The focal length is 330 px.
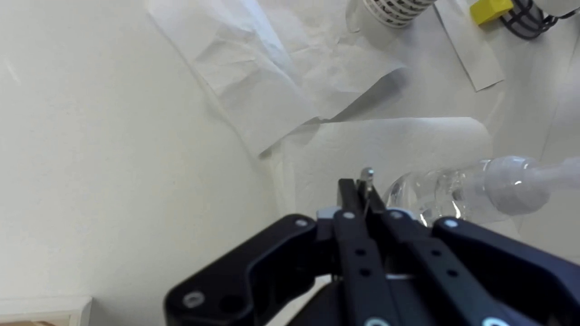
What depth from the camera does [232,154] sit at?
0.28m

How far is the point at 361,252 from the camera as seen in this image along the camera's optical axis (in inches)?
3.84

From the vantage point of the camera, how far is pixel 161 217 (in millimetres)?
241

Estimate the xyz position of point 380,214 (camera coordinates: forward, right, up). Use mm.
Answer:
(130, 34, -20)

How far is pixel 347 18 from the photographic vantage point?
14.61 inches

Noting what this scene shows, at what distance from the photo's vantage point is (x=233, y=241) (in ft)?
0.85

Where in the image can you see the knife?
[367, 174]

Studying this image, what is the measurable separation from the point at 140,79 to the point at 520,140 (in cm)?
49.2

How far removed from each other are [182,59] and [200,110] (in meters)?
0.05

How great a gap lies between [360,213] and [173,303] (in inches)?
2.99

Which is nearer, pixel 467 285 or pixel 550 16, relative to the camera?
pixel 467 285

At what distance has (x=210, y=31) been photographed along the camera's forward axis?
0.27 metres

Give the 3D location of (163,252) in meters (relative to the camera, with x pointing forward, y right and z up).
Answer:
(0.236, -0.091, -0.063)

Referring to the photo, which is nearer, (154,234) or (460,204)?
(154,234)

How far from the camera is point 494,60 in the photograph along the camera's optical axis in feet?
1.61

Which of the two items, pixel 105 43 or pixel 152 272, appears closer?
pixel 152 272

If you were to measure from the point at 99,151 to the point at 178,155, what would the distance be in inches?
2.08

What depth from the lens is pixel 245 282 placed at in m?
0.09
